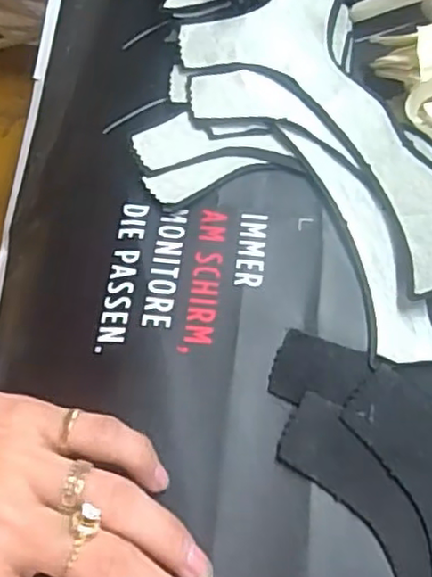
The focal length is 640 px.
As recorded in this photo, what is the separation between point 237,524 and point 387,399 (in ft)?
0.243

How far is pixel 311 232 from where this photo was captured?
11.56 inches

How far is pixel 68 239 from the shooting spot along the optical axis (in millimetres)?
331

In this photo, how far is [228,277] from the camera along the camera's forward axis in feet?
0.943

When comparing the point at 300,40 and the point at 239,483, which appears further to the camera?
the point at 300,40

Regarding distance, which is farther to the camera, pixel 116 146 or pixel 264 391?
pixel 116 146

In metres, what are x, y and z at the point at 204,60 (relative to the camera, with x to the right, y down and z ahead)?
(-0.006, -0.115, 0.308)

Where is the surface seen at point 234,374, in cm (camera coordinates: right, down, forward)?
(0.8, 3.3, 27.0)

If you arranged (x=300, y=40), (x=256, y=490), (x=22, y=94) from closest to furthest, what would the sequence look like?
(x=256, y=490)
(x=300, y=40)
(x=22, y=94)

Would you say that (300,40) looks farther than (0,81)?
No

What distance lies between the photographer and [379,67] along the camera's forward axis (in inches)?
11.97

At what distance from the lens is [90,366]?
0.282 metres

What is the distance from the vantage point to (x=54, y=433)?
239 mm

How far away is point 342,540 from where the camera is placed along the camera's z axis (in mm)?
249

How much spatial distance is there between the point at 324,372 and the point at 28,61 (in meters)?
1.077

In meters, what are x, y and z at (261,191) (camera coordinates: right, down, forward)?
(0.022, -0.048, 0.300)

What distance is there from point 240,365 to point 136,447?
2.12 inches

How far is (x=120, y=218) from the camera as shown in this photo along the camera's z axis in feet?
0.992

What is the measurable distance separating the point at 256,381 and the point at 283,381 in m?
0.011

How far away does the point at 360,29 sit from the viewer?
0.326 meters

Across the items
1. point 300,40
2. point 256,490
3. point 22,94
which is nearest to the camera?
point 256,490

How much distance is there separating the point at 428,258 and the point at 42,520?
17.3cm

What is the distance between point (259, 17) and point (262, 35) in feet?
0.035
